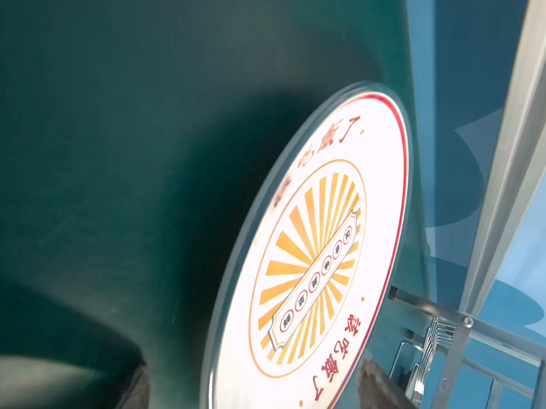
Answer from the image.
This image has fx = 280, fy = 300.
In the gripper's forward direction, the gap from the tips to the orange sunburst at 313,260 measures 2.7 inches.
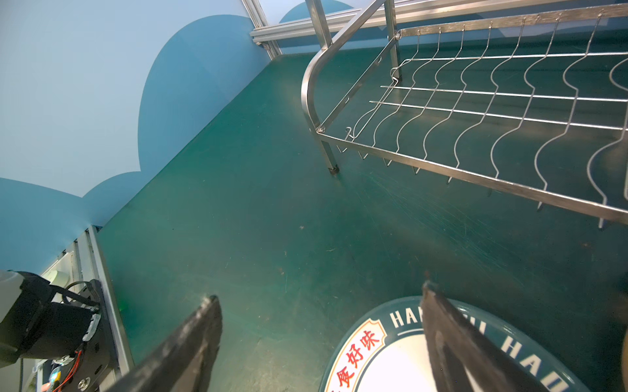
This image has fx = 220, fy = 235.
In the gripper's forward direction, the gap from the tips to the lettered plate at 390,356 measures 2.2 inches.
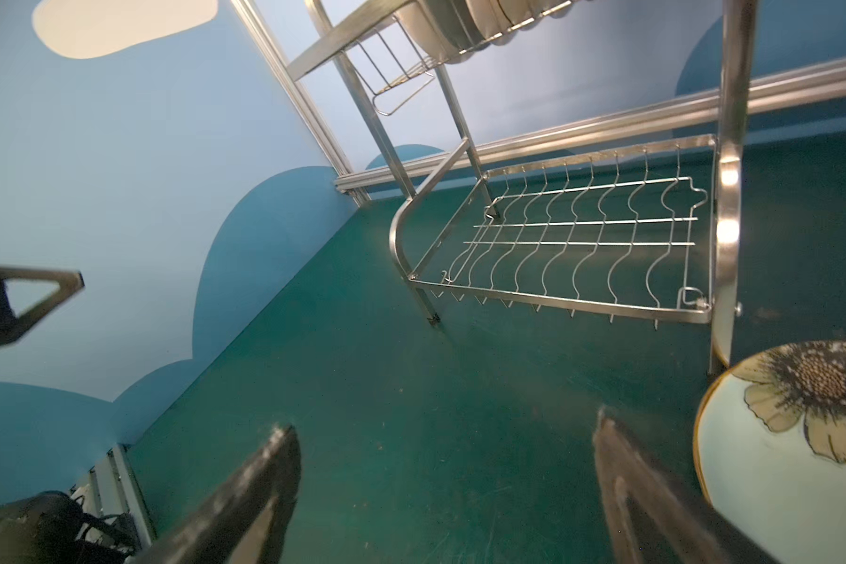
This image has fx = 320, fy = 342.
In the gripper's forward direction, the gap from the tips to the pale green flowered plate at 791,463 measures 2.9 inches.
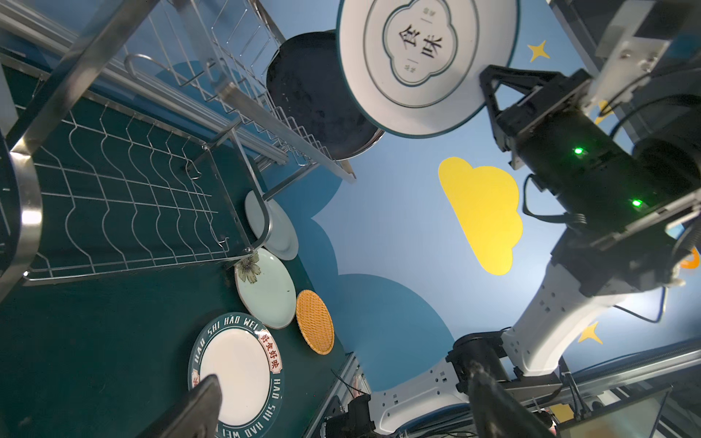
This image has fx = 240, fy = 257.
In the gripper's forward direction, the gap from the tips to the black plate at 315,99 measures 14.1 inches.
